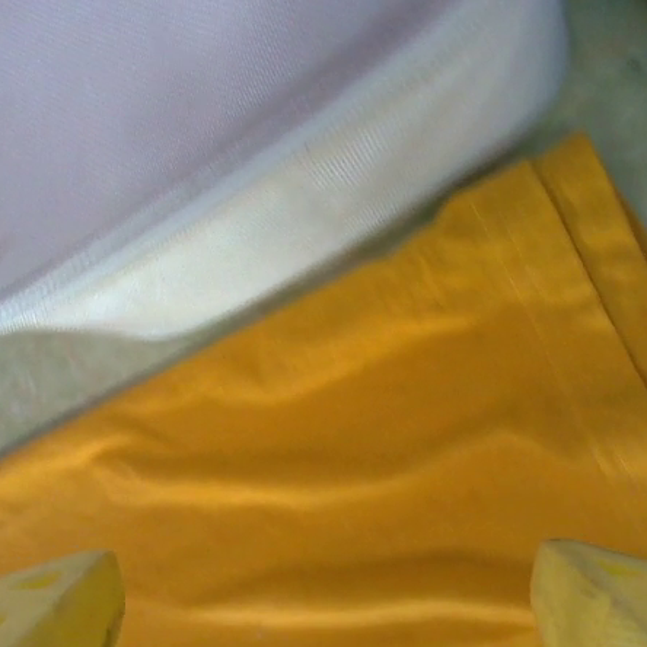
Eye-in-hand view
1. If the robot kept only the right half of the image, would the part of the white case seen at (115, 166) still be visible? Answer in JSON.
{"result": "no"}
2. If the white case seen at (115, 166) slid sideways at a constant speed, which way, right or left, would get it out of the photo later? Answer in JSON.
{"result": "right"}
